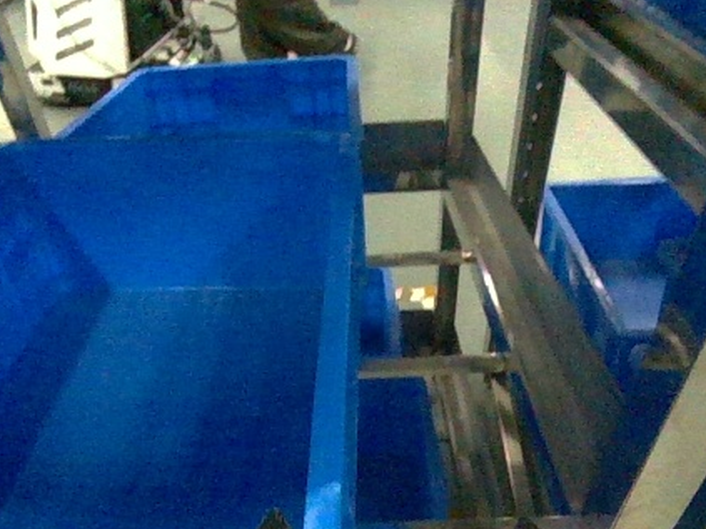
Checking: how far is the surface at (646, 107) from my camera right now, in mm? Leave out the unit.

586

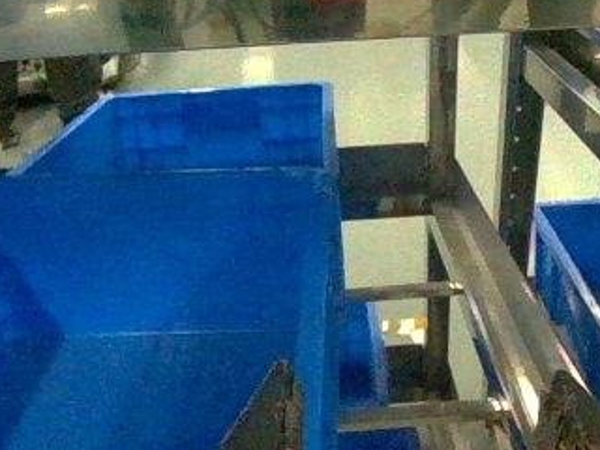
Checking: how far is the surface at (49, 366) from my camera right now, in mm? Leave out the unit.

671

